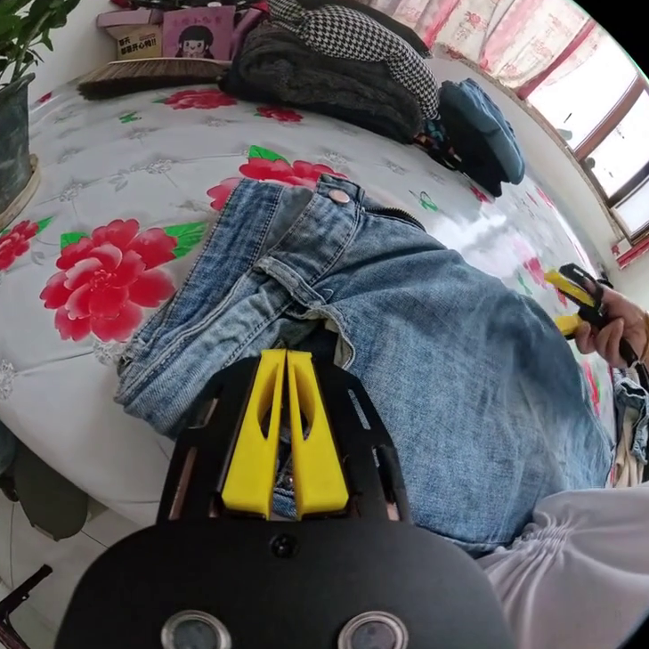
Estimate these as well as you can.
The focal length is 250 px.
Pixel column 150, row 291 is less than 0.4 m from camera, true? Yes.
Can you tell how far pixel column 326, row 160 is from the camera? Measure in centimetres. About 35.2 cm.
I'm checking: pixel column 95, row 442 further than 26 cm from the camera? No.
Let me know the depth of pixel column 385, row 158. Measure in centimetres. About 43.2 cm.
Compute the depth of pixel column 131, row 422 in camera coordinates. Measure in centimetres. About 13.6 cm.
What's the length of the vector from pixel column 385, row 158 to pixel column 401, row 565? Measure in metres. About 0.555 m.
